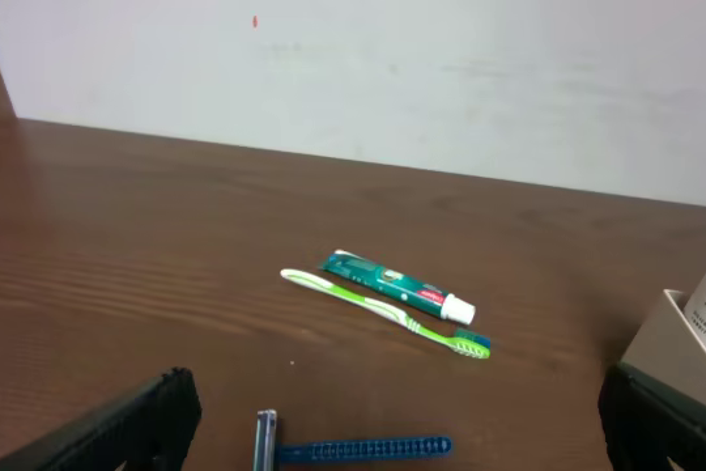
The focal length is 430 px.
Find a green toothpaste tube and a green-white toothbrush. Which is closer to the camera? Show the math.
Green toothpaste tube: pixel (407, 289), depth ≈ 35.6 cm
Green-white toothbrush: pixel (468, 344), depth ≈ 32.3 cm
Compare the depths: 32.3 < 35.6
Closer: green-white toothbrush
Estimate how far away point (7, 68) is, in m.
0.58
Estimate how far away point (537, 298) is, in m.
0.40
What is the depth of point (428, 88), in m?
0.56
